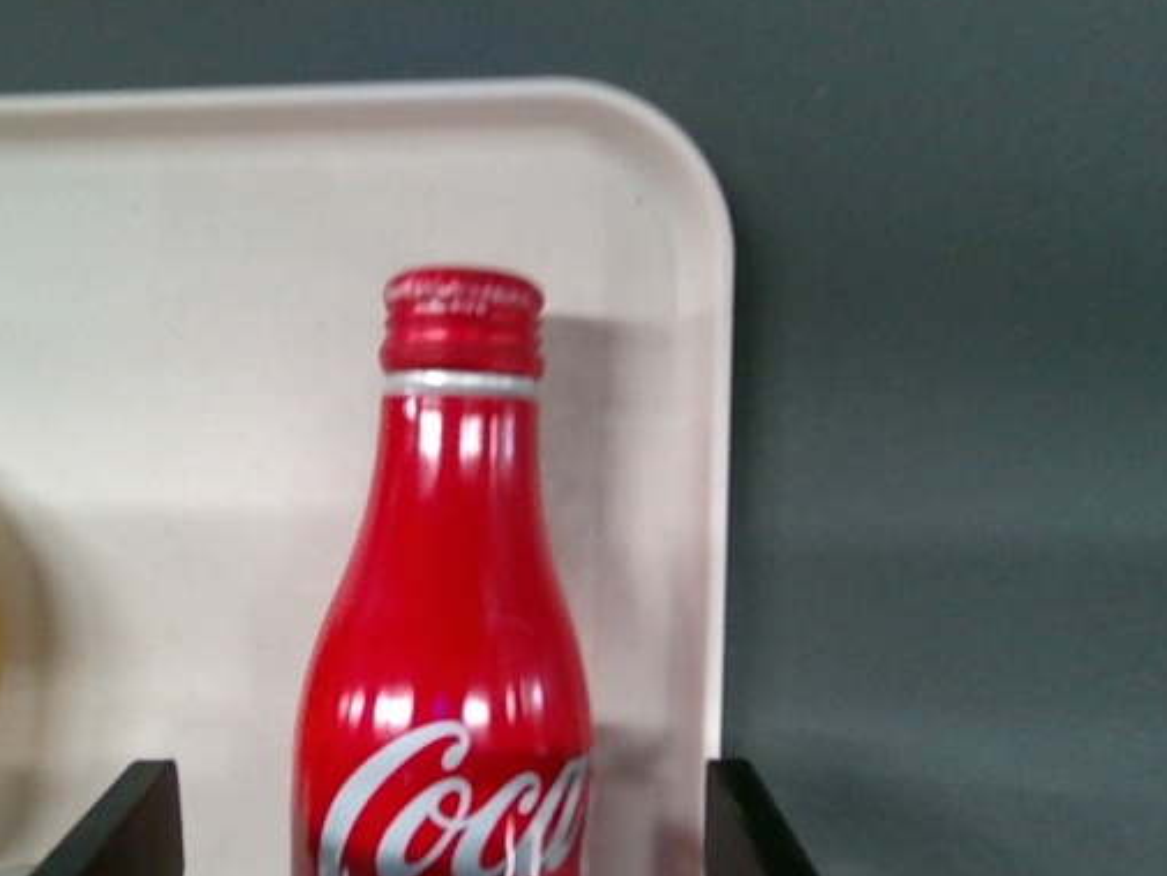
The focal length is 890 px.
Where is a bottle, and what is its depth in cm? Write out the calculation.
Location: (451, 701)
Endpoints: (317, 646), (576, 646)
Span in pixels = 576 - 317 = 259 px
True span ~ 4.5 cm
Depth = focal length * true span / span in pixels = 890 * 4.5 / 259 = 15.5 cm
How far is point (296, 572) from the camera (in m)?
0.193
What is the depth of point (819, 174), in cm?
18.5
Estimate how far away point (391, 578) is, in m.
0.148
